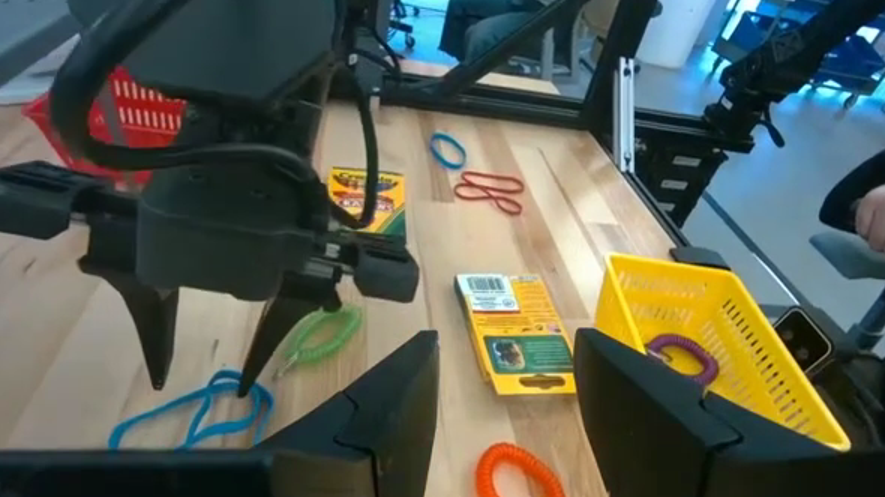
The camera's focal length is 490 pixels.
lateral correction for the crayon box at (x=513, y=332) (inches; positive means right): 0.8
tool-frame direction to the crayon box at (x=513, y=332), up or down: down
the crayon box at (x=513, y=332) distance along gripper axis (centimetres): 21.4
